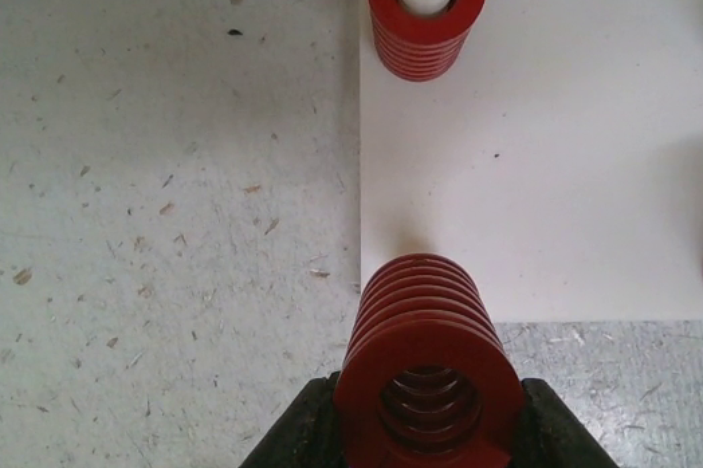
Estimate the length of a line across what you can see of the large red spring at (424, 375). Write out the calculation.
Actual size ≈ 3.0 cm
Opposite edges: (347, 354), (521, 403)
Apparent size = √((521 - 347)² + (403 - 354)²) = 181 px
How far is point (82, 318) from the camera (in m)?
0.197
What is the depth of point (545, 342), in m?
0.207
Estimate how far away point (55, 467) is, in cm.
20.0
